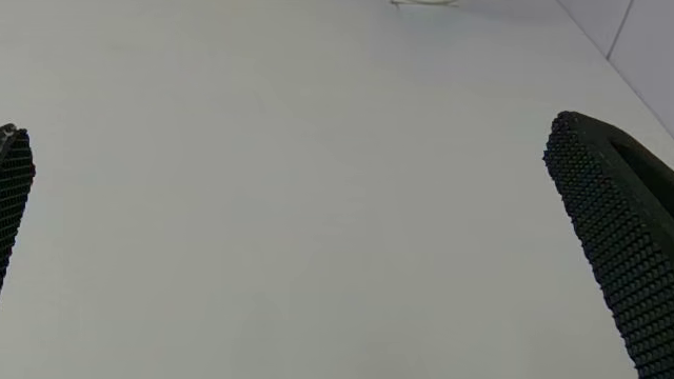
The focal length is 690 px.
Q: The point at <156, 290> is how far from the camera?
A: 2 inches B: 5 inches C: 1 inch D: 11 inches
A: D: 11 inches
Q: Quick sanity check: the point at <202, 262> more than 7.6 inches out from the camera?
A: No B: Yes
A: B: Yes
Q: I'd like the distance from the camera to the point at <621, 121>.
A: 17 inches B: 35 inches C: 75 inches D: 158 inches
A: A: 17 inches
Q: How far apart, point to point, are the point at <621, 121> and the point at <498, 318>?
A: 8 inches B: 4 inches C: 2 inches D: 14 inches
A: A: 8 inches
